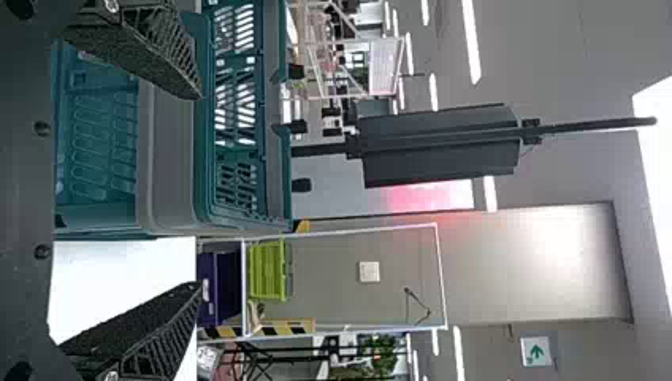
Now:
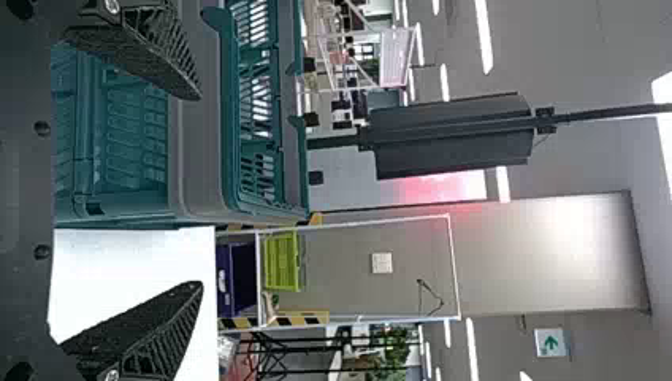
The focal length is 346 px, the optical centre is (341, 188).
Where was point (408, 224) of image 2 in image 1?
[395, 233]
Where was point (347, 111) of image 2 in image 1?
[337, 119]
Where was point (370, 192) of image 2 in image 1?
[357, 201]
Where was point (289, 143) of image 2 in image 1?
[271, 151]
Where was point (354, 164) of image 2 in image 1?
[341, 172]
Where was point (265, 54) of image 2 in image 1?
[250, 61]
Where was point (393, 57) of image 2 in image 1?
[383, 66]
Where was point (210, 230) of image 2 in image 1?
[190, 240]
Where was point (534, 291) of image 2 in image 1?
[521, 300]
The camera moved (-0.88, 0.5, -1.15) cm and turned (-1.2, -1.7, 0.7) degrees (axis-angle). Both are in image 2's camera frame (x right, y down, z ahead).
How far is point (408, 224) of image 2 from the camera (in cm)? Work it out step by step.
In image 1: (395, 233)
Lens distortion: small
With the camera's turn undone = (395, 233) rotated by (1.2, 1.7, -0.7) degrees = (406, 225)
Parallax in x = 406 - 408 = -2 px, too small to triangulate
Estimated depth ≈ 222.5 cm
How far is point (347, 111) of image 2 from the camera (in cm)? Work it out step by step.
In image 1: (337, 119)
Lens distortion: small
With the camera's turn undone = (337, 119) rotated by (1.2, 1.7, -0.7) degrees = (346, 111)
Parallax in x = 346 - 347 = -1 px, too small to triangulate
Estimated depth ≈ 903.3 cm
